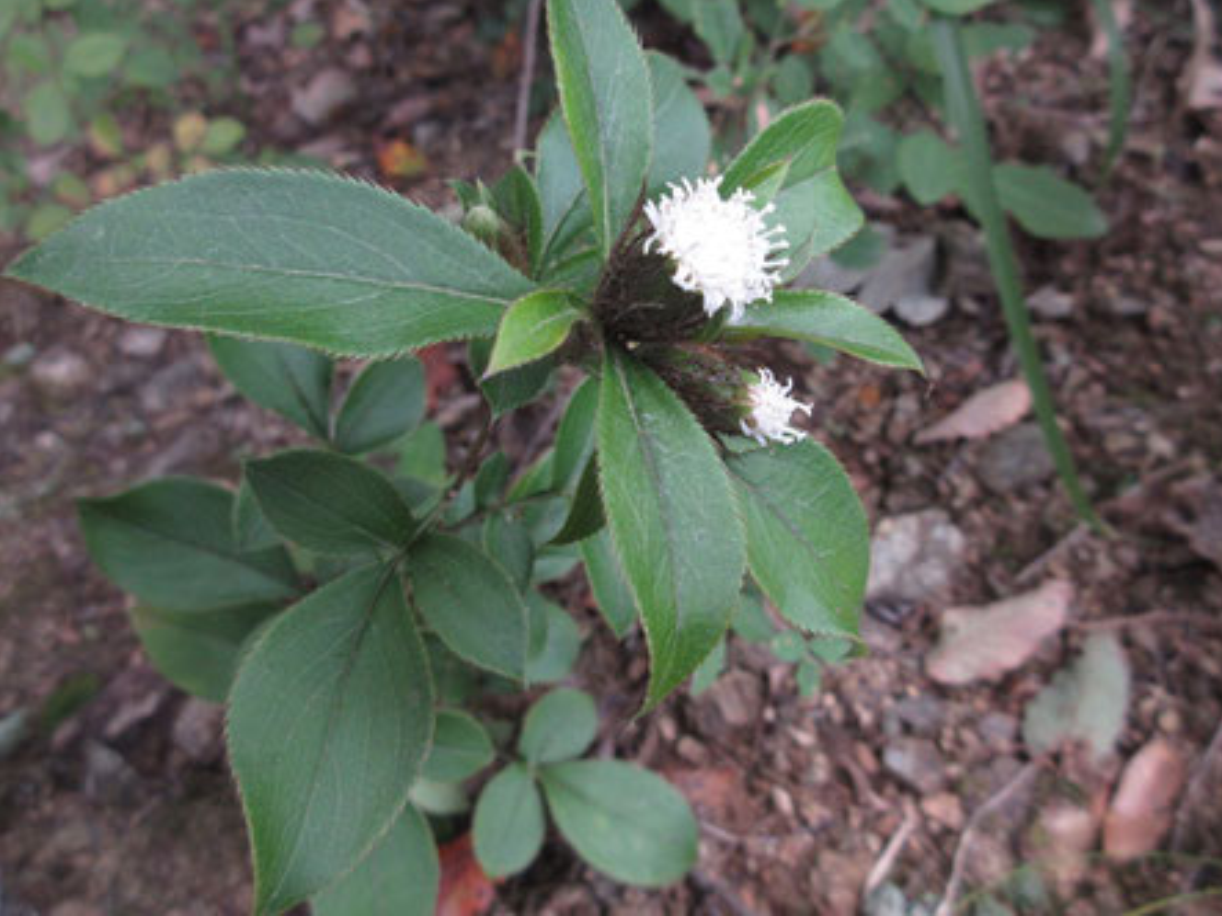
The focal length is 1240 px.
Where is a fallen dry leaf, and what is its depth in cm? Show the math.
Pixel: (997, 635)
Opposite edges: (928, 671), (1071, 594)
Apparent size = √((1071 − 928)² + (671 − 594)²) = 162 px
True size ≈ 4.8 cm
Depth = focal length × true size / apparent size = 1240 × 4.8 / 162 = 36.7 cm
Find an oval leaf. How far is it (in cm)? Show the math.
Pixel: (279, 263)
Opposite edges: (20, 257), (528, 285)
Apparent size = √((528 − 20)² + (285 − 257)²) = 509 px
True size ≈ 8.8 cm
Depth = focal length × true size / apparent size = 1240 × 8.8 / 509 = 21.4 cm
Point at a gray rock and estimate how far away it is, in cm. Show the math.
Pixel: (914, 555)
Opposite edges: (867, 594), (955, 525)
Apparent size = √((955 − 867)² + (594 − 525)²) = 112 px
True size ≈ 3.5 cm
Depth = focal length × true size / apparent size = 1240 × 3.5 / 112 = 38.8 cm
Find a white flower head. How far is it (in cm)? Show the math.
Pixel: (718, 244)
Opposite edges: (663, 194), (768, 296)
Apparent size = √((768 − 663)² + (296 − 194)²) = 146 px
True size ≈ 2.6 cm
Depth = focal length × true size / apparent size = 1240 × 2.6 / 146 = 22.1 cm
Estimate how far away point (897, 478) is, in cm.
40.4
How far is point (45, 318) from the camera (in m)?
0.49
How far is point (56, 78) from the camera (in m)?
0.46
